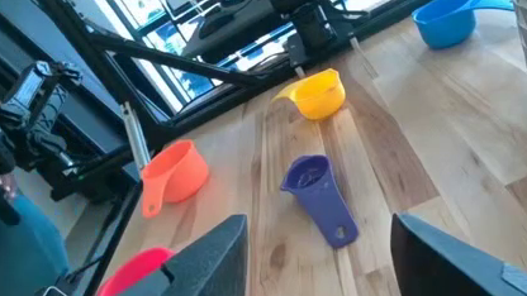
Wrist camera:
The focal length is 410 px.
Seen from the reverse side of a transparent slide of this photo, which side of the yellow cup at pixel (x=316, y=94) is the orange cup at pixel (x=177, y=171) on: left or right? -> right
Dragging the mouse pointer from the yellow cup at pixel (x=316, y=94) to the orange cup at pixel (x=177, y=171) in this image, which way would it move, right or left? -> left
